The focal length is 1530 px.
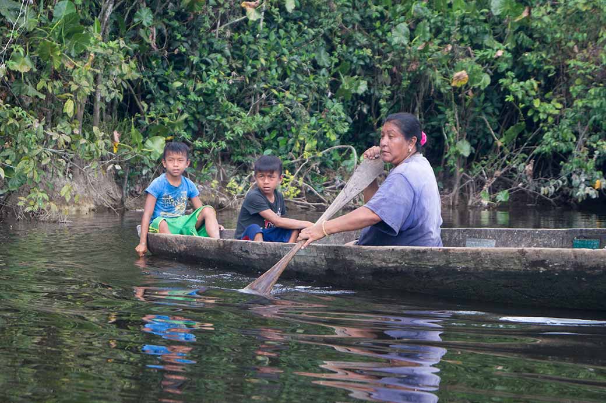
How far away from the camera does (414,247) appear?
7812mm

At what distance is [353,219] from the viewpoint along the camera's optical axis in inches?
307

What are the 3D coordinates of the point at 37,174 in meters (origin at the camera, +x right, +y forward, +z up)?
(-2.36, 13.64, 0.24)

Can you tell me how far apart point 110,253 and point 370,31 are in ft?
37.8

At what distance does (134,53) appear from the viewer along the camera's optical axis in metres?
19.0

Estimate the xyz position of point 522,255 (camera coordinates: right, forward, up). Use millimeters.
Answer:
(1032, 7199, -251)

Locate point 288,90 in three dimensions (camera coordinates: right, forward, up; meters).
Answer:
(-0.20, 21.00, 1.51)

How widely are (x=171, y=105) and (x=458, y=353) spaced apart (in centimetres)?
1411

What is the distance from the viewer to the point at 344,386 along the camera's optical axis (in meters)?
4.59

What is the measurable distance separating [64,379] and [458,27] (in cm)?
1592

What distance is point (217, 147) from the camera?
64.7 ft

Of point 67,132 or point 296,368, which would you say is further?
point 67,132

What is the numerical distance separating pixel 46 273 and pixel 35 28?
6.09 meters

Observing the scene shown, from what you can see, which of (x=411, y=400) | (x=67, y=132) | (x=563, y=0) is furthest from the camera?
(x=563, y=0)

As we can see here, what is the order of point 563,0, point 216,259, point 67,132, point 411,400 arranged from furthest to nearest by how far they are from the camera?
point 563,0 → point 67,132 → point 216,259 → point 411,400

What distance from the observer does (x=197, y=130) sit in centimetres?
1989

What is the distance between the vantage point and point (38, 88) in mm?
14641

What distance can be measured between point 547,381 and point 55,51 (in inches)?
389

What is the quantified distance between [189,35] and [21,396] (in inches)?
606

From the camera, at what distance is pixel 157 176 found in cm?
1952

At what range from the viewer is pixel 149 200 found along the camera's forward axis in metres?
11.5

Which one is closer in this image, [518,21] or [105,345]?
[105,345]

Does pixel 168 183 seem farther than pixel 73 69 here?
No
